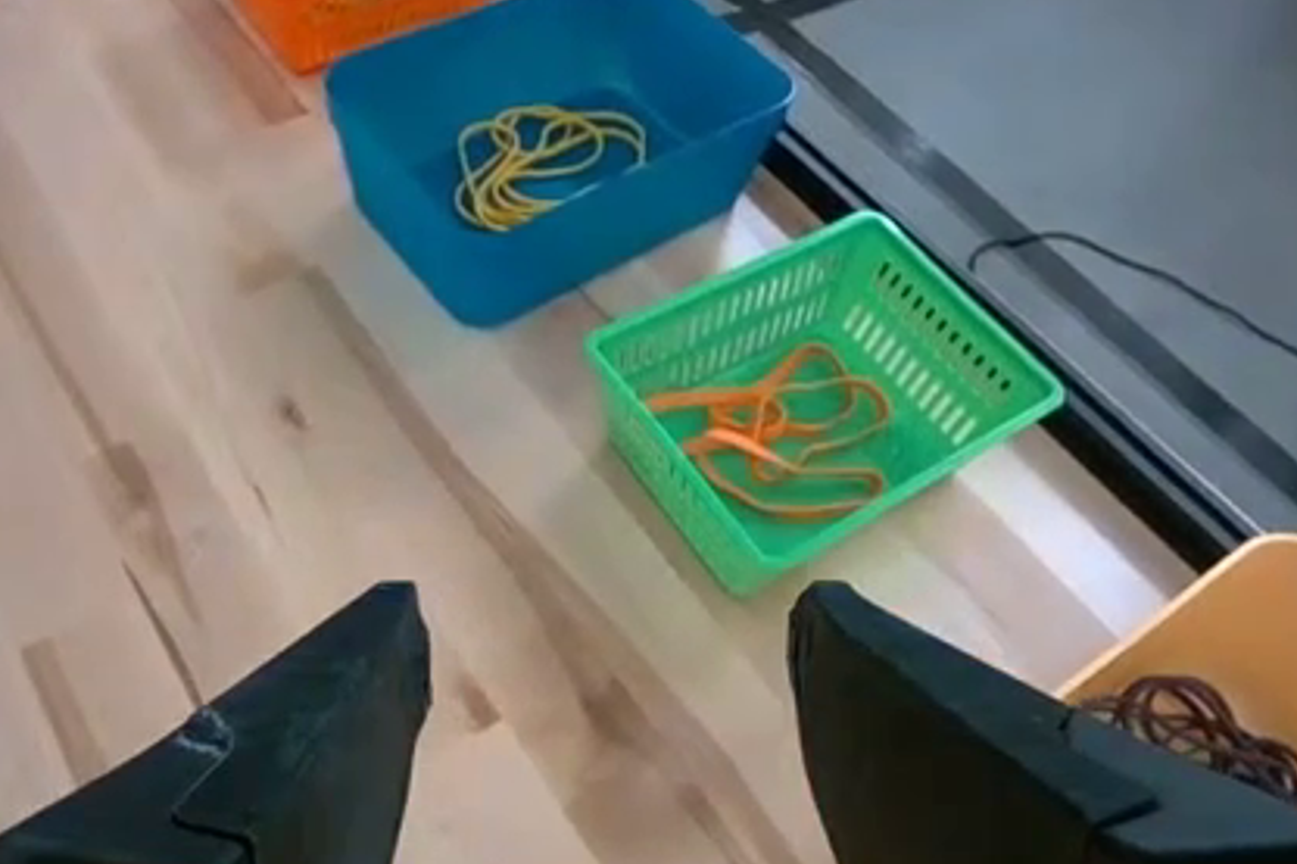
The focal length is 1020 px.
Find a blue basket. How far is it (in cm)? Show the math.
Location: (600, 42)
Endpoints: (369, 218), (737, 34)
Apparent size = √((737 − 369)² + (218 − 34)²) = 411 px
Real size ≈ 19.3 cm
Distance = focal length × real size / apparent size = 1020 × 19.3 / 411 = 47.9 cm
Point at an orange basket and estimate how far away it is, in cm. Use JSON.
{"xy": [322, 17], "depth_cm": 50.5}
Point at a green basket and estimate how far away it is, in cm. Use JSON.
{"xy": [849, 291], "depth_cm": 44.3}
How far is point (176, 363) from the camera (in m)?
0.426
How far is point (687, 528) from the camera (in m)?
0.382
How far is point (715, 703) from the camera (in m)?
0.362
